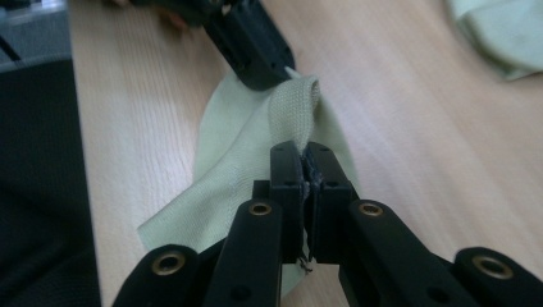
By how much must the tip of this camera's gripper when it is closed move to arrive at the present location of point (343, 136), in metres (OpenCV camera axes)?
(0.025, -0.014, 0.015)

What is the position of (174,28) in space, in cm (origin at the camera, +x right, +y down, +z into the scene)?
(-5.9, -7.7, 17.1)

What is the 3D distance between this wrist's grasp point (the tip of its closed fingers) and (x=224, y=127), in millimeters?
43

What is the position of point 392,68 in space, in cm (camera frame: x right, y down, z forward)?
(6.9, -4.9, 15.8)

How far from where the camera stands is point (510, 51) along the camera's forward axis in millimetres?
147

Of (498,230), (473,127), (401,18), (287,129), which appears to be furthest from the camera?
(401,18)

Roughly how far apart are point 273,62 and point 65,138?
129mm

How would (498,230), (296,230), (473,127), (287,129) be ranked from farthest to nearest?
1. (473,127)
2. (498,230)
3. (287,129)
4. (296,230)

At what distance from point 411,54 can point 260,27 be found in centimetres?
9.5

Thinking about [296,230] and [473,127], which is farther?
[473,127]

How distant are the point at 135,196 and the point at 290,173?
8.9 cm

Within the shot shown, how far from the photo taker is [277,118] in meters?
0.099

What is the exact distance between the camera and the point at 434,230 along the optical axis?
4.86 inches

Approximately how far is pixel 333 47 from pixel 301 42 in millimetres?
19

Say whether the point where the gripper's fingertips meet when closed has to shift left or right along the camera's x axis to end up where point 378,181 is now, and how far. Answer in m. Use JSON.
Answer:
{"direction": "right", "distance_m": 0.042}

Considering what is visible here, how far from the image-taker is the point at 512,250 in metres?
0.120

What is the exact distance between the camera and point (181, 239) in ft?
0.331

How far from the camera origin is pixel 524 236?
123 mm

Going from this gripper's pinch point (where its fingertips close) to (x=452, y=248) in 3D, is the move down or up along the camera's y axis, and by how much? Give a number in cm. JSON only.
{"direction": "down", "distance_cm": 3.5}

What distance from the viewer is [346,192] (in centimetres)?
7.1

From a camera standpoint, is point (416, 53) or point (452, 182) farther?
point (416, 53)

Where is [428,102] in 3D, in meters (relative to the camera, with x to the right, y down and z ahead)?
(0.085, -0.027, 0.149)

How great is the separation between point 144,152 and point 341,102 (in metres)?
0.105

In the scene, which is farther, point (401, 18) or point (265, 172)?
point (401, 18)

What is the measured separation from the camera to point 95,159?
138 mm

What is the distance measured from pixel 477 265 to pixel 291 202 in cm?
4.0

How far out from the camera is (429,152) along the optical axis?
0.138 m
